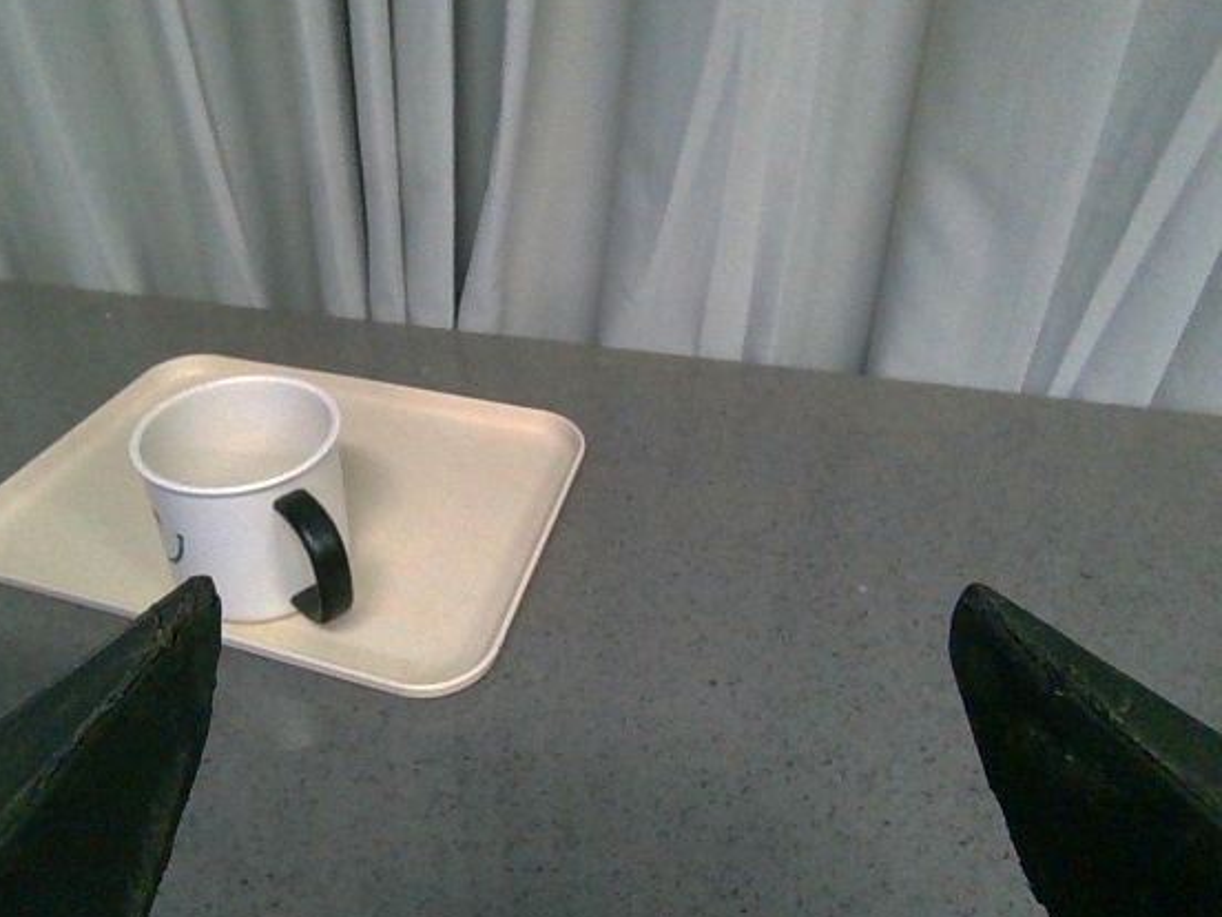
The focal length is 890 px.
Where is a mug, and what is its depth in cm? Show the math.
Position in the image: (235, 455)
Endpoints: (230, 377), (248, 622)
Size in pixels = √((248 - 230)² + (622 - 377)²) = 246 px
Real size ≈ 12.1 cm
Distance = focal length · real size / size in pixels = 890 · 12.1 / 246 = 43.8 cm
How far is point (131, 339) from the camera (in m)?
0.678
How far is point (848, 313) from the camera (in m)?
0.607
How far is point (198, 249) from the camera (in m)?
0.713
